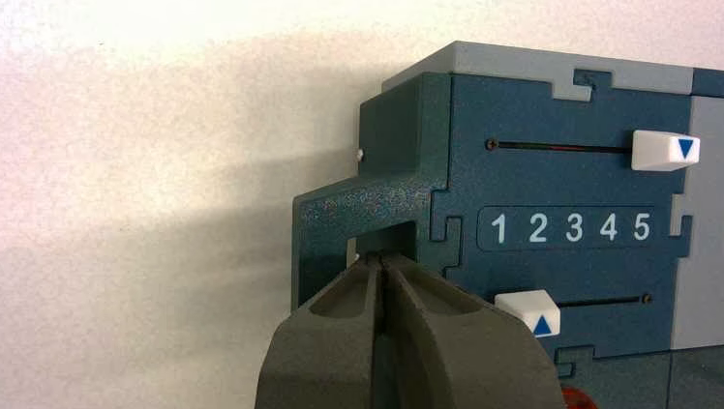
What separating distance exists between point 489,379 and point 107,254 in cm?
15.4

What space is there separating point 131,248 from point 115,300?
2.2cm

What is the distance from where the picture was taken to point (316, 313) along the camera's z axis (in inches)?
3.54

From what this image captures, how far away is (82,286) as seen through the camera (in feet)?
0.53

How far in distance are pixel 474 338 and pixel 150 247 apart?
13.9cm

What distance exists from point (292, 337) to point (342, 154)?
4.57 inches

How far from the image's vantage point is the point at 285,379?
0.07 m

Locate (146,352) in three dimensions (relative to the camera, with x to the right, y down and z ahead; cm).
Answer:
(-8.9, 6.1, 17.0)

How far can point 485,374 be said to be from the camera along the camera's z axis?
7.1cm

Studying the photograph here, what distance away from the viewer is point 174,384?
174 mm

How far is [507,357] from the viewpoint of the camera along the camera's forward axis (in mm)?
73

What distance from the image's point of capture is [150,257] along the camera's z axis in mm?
168

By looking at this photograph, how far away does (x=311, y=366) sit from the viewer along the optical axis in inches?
2.82

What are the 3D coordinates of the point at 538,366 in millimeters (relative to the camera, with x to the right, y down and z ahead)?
(30, 28, 72)

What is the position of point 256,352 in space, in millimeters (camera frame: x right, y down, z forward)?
(-46, 65, 182)

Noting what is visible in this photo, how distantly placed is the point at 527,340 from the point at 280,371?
4.4 centimetres

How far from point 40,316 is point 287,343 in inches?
5.50

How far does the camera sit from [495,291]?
13.6 cm
